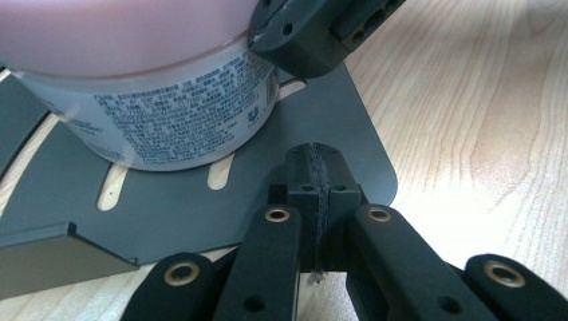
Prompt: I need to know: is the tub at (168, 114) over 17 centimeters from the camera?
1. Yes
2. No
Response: 2. No

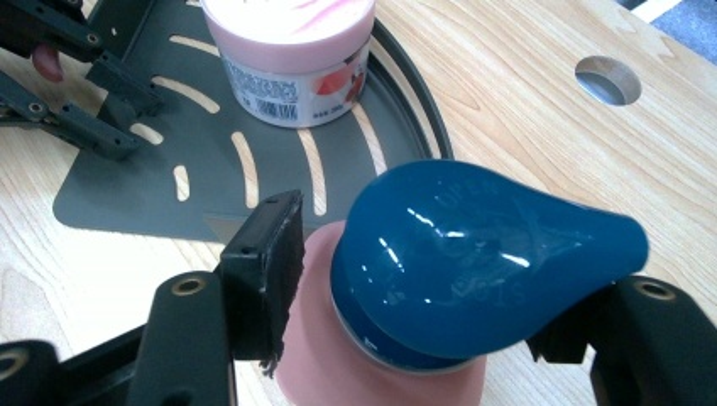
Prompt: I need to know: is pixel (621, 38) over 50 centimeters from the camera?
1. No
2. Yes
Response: 1. No

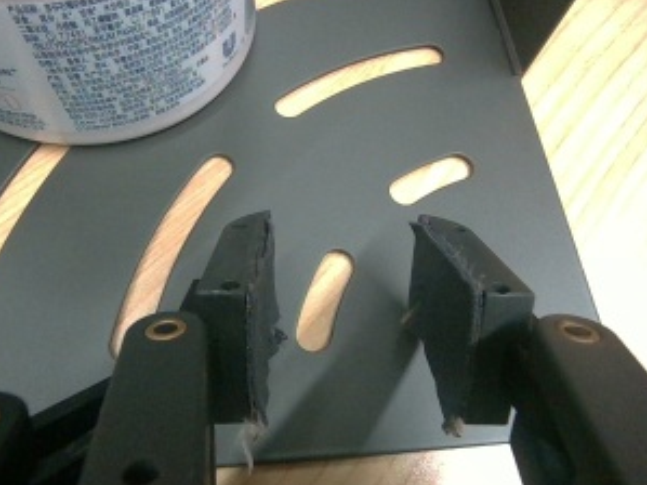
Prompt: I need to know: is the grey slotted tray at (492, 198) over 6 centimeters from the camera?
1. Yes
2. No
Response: 1. Yes

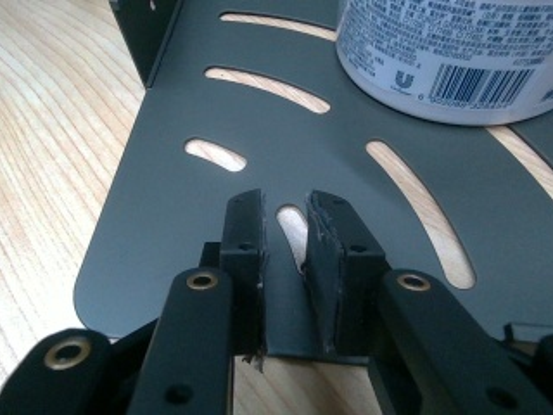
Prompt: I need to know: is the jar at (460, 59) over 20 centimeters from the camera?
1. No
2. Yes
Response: 1. No

